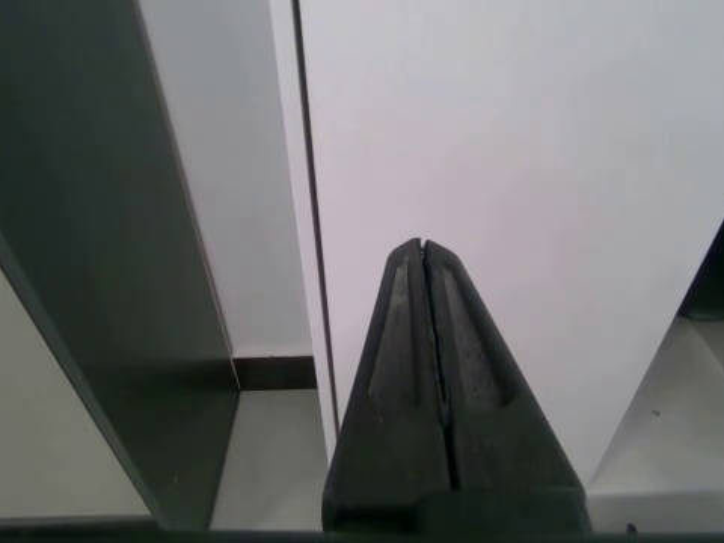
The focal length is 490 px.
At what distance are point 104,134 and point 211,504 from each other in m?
0.44

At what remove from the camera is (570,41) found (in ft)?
0.72

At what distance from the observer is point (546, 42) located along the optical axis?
0.718 ft

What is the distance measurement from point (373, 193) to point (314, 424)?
0.50 metres

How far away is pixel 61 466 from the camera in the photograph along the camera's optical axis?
41.5cm

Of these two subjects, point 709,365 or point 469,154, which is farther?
point 709,365

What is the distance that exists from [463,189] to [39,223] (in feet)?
0.84

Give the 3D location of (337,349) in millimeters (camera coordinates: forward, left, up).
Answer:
(341, 17, -53)

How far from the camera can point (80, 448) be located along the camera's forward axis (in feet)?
1.32

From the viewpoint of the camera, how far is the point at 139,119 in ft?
1.45

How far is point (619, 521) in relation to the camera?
0.52 m

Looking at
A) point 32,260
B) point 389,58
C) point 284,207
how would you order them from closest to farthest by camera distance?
point 389,58
point 32,260
point 284,207

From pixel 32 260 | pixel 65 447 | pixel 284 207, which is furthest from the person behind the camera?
pixel 284 207

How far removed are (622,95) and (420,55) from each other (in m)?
0.10

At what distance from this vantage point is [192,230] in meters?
0.56

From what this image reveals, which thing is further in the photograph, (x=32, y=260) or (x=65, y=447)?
(x=65, y=447)

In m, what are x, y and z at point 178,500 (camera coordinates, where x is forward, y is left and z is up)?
(0.504, 0.185, -0.232)

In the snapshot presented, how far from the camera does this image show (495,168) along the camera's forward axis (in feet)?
0.84

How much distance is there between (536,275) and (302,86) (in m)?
0.18

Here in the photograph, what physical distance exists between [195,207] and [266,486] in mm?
353

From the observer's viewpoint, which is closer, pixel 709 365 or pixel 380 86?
pixel 380 86

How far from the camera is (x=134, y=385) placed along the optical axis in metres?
0.42

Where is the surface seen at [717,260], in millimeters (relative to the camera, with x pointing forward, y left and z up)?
(412, -308, 10)
